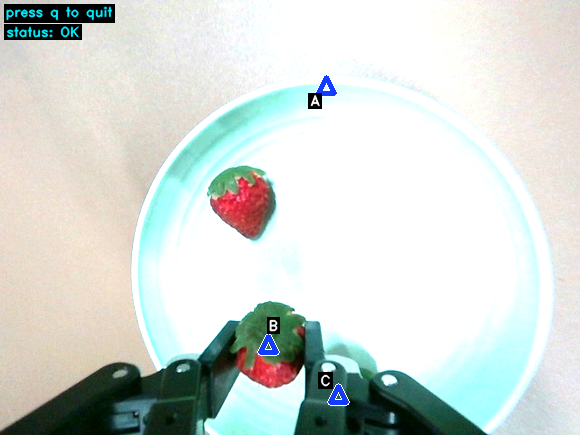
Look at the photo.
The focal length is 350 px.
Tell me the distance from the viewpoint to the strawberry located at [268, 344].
13.5cm
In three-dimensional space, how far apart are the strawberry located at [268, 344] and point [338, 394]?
4.2cm
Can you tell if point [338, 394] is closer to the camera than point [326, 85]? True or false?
true
